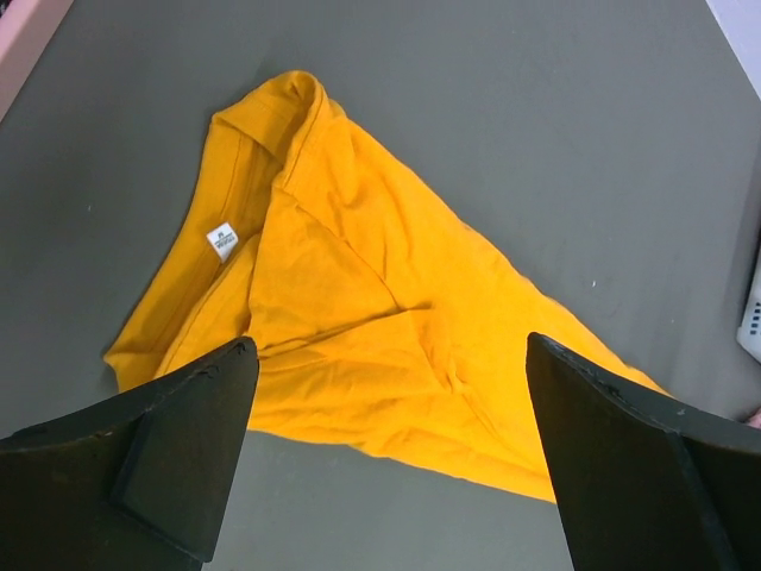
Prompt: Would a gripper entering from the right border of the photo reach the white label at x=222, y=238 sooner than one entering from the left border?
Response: No

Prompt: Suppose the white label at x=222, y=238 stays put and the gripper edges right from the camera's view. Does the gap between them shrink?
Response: No

